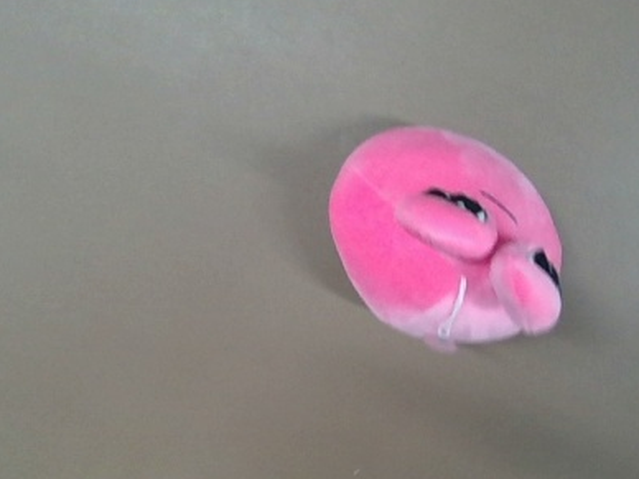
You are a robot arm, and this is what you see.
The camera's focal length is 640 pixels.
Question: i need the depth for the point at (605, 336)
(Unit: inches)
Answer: 21.6 inches

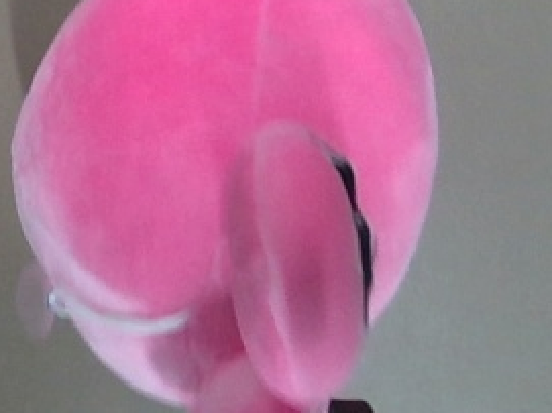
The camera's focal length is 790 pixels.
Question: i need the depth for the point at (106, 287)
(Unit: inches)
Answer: 8.7 inches

